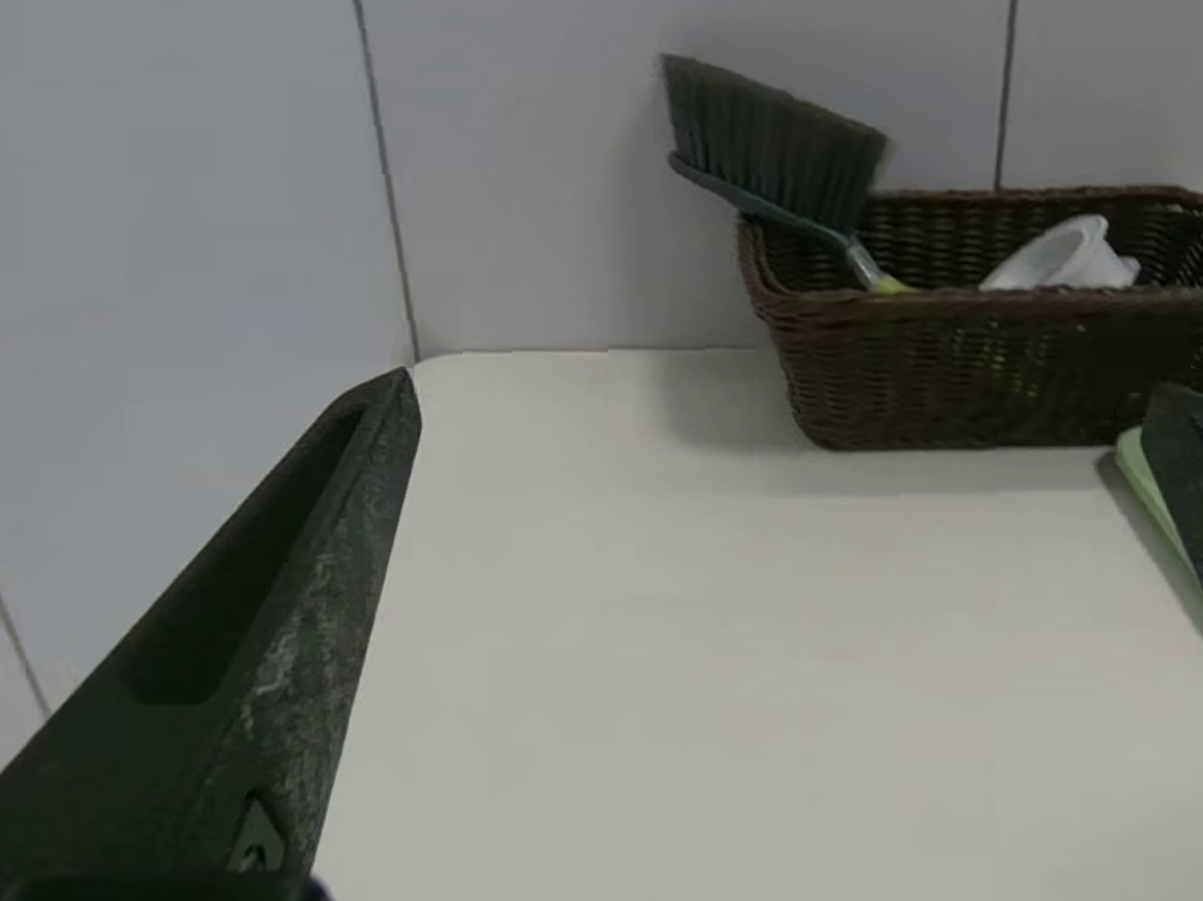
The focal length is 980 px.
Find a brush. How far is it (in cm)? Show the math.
Position in the image: (769, 150)
Opposite edges: (761, 215), (826, 109)
Size in the image = √((826 − 761)² + (215 − 109)²) = 124 px
Actual size ≈ 6.9 cm
Distance from the camera = focal length × actual size ÷ size in the image = 980 × 6.9 ÷ 124 = 54.5 cm
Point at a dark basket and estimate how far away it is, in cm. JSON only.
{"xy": [951, 366], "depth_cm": 49.8}
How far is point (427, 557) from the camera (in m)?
0.464
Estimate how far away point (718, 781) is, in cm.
33.0
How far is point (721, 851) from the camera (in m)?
0.304
